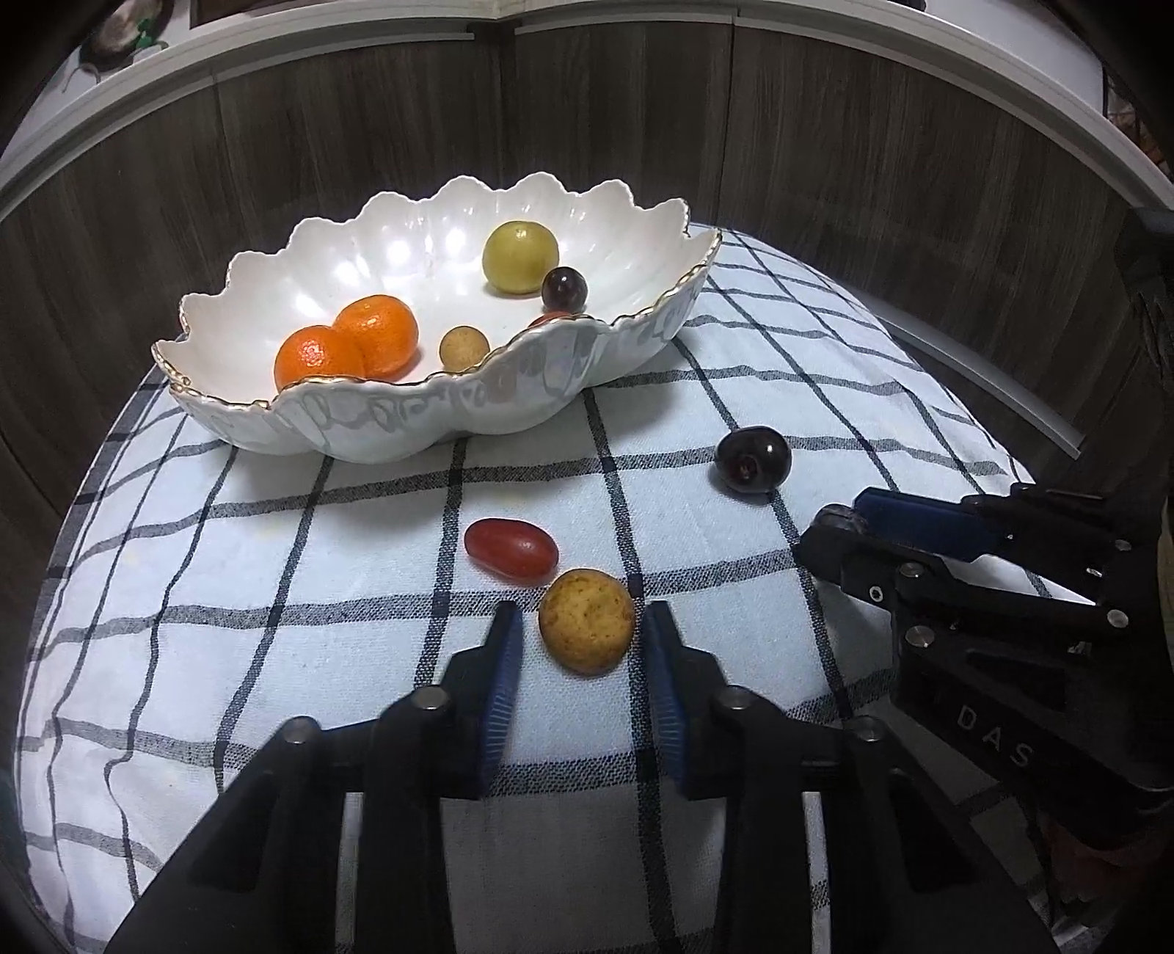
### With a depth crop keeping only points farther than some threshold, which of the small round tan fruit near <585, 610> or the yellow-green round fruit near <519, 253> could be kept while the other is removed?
The yellow-green round fruit

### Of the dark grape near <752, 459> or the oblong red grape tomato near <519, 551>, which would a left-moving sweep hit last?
The oblong red grape tomato

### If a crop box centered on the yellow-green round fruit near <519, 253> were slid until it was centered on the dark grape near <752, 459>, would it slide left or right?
Right

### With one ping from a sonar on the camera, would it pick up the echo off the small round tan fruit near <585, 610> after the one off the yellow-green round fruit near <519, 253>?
No

